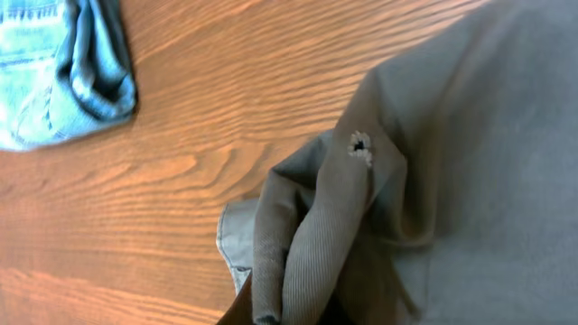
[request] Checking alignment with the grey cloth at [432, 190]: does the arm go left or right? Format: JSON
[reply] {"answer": "right"}
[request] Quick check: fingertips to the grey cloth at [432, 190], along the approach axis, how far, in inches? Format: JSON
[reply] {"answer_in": 1.7}
